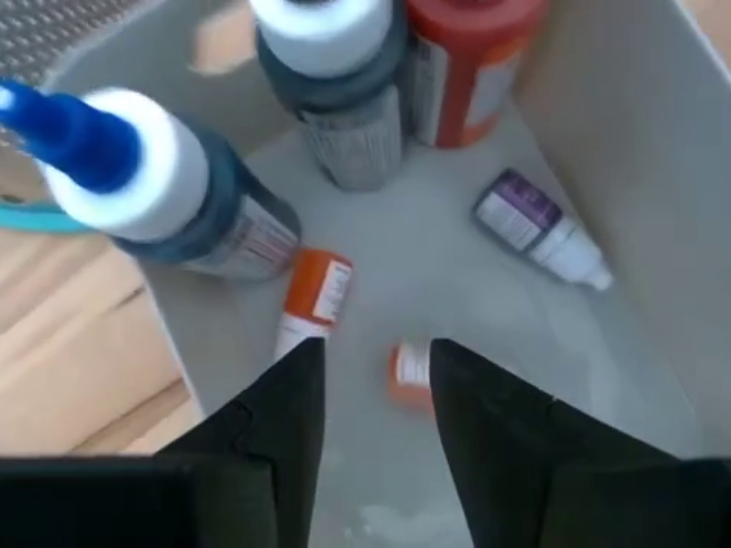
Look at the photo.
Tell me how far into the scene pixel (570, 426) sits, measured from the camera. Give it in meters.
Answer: 0.067 m
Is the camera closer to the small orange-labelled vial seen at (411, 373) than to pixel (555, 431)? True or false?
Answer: False
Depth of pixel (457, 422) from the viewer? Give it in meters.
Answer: 0.089 m
